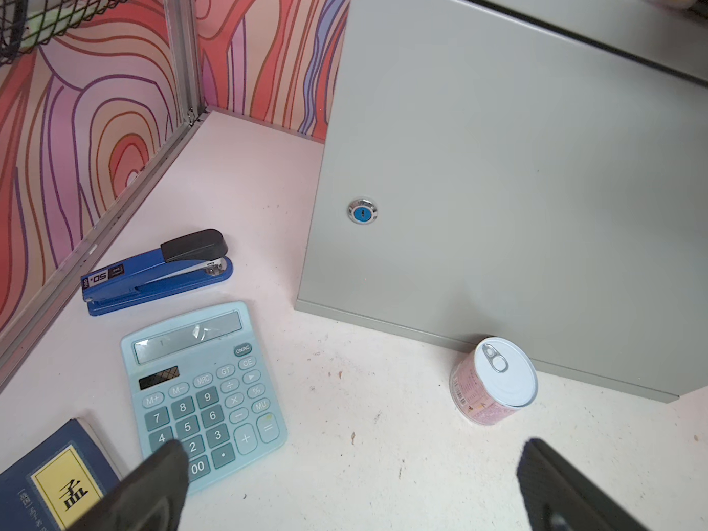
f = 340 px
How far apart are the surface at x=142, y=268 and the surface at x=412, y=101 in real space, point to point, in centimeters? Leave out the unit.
31.2
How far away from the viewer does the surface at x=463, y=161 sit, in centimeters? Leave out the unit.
25.3
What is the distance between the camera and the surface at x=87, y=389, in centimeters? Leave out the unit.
32.5
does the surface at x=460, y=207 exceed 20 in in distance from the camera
no
